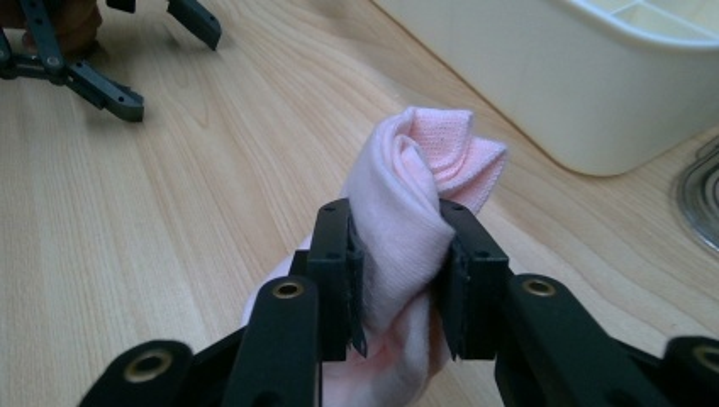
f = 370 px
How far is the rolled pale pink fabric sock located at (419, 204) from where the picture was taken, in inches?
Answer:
3.2 inches
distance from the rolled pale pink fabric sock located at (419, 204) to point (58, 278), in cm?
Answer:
19.2 centimetres
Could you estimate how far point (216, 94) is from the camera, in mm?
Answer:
247 millimetres
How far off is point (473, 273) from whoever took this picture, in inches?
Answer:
2.7 inches
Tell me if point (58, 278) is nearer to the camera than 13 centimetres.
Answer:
no
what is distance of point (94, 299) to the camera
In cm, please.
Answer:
17.1 centimetres
